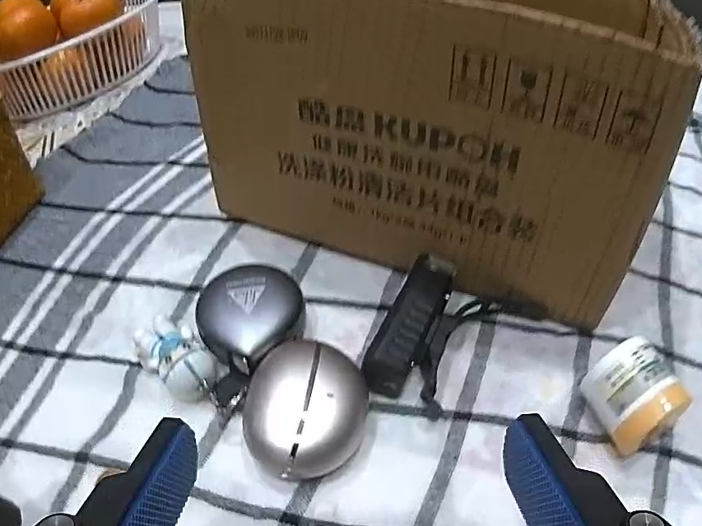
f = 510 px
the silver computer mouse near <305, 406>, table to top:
28 mm
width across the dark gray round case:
52 mm
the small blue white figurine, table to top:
24 mm
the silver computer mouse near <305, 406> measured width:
50 mm
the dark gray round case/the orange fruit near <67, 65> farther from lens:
the orange fruit
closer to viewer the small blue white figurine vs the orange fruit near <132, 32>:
the small blue white figurine
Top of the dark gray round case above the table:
26 mm
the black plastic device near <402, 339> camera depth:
217 mm
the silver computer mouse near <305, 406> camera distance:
196 mm
